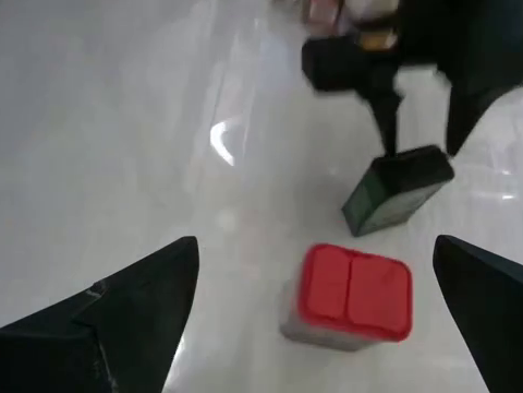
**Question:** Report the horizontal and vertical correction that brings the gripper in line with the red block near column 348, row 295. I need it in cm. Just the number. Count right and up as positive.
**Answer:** [2.1, -6.6]

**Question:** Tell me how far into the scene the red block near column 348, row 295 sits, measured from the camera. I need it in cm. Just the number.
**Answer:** 19.8

